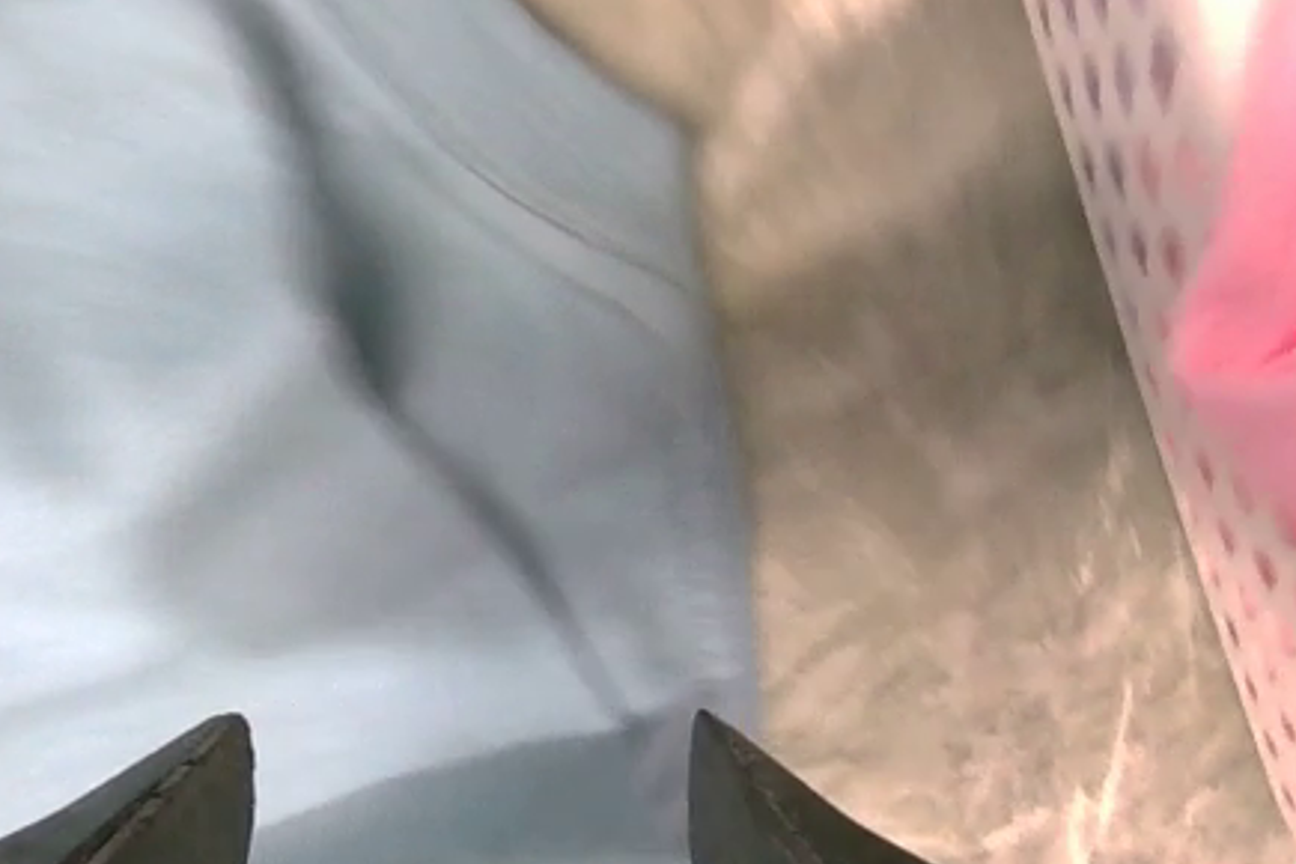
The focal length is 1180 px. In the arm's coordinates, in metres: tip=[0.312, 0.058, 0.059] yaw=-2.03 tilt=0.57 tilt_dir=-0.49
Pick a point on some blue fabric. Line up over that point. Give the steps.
Blue fabric: at (102, 320)
Going straight down, the gripper lands at: (472, 618)
Gap right in the image ≈ -0.057 m
Gap up in the image ≈ 0.051 m
Image right, in the arm's axes = (cos(yaw), sin(yaw)) = (cos(-2.03), sin(-2.03)) = (-0.443, -0.896)
Image up, in the arm's axes = (-sin(yaw), cos(yaw)) = (0.896, -0.443)
Move = gap right × image right + gap up × image up = -0.057 × (-0.443, -0.896) + 0.051 × (0.896, -0.443) = (0.071, 0.028) m
Goal = tip + move = (0.312, 0.058) + (0.071, 0.028) = (0.383, 0.086) m
Length of the move = √(0.071² + 0.028²) = 0.076 m
Lined up to begin with (within 0.02 m)? 0.076 ≥ 0.02, so no
